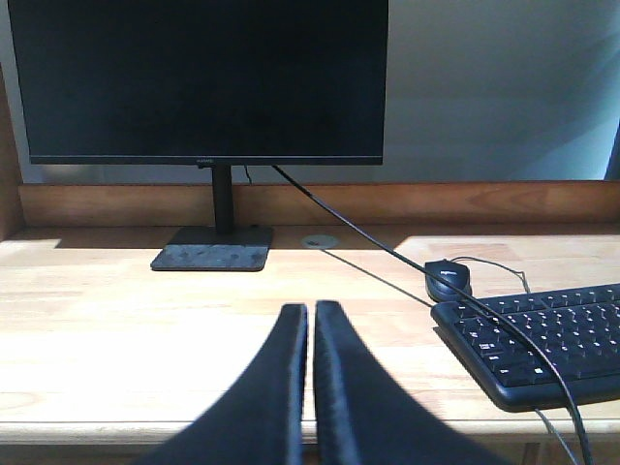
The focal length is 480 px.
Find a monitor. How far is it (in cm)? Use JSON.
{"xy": [199, 78], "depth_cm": 69.3}
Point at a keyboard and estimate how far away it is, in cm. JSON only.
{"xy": [542, 339], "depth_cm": 50.6}
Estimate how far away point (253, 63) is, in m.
0.69
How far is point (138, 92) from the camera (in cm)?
69.8
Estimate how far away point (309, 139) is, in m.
0.71
